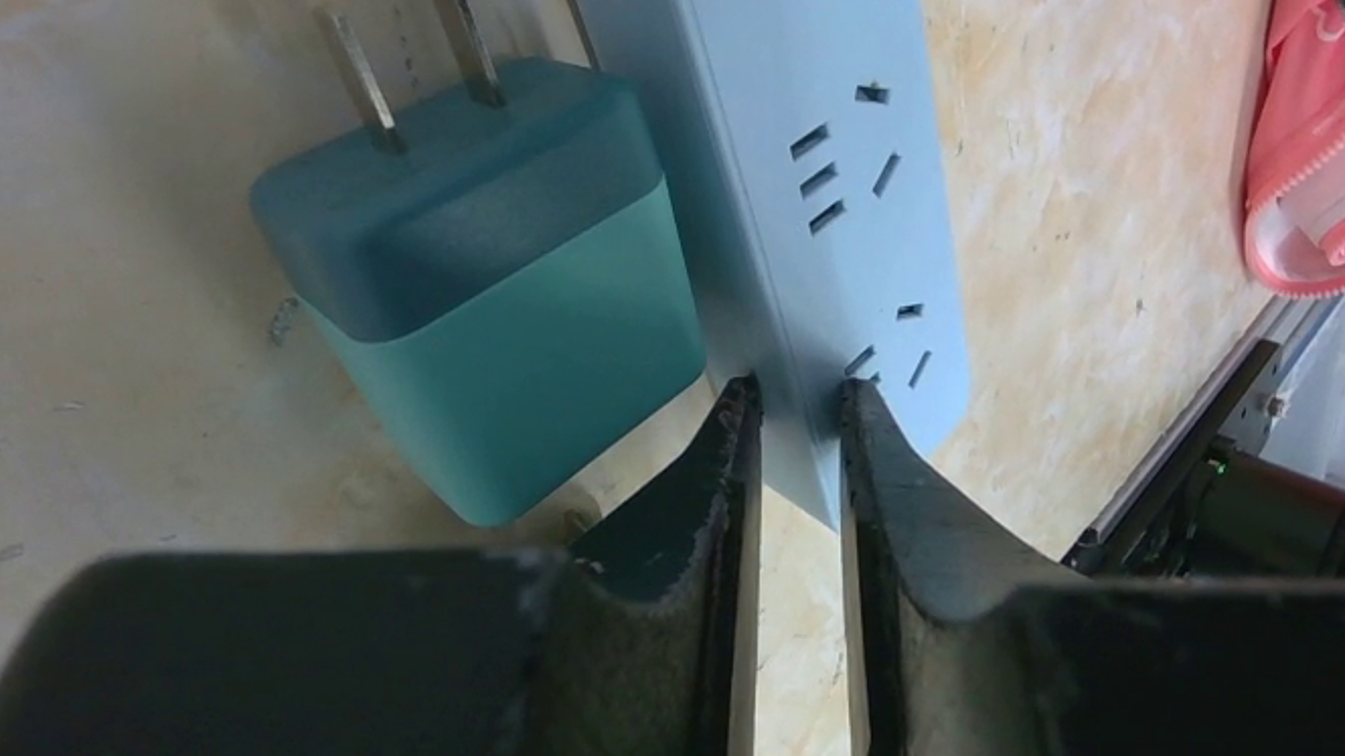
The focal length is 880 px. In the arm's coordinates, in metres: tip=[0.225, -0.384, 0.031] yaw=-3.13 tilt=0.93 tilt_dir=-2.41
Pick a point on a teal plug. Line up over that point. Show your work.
Teal plug: pixel (468, 225)
Going straight down, the gripper lands at: (802, 401)
Offset right in the image ≈ -0.058 m
Offset up in the image ≈ 0.042 m
Image right, in the arm's axes = (cos(yaw), sin(yaw)) = (cos(-3.13), sin(-3.13)) = (-1.000, -0.012)
Image up, in the arm's axes = (-sin(yaw), cos(yaw)) = (0.012, -1.000)
Move = offset right · image right + offset up · image up = -0.058 · (-1.000, -0.012) + 0.042 · (0.012, -1.000) = (0.059, -0.041) m
New position = tip + move = (0.225, -0.384) + (0.059, -0.041) = (0.284, -0.425) m
Distance to move = √(0.059² + (-0.041)²) = 0.072 m
Lined up before the move (within 0.02 m)? 0.072 ≥ 0.02, so no
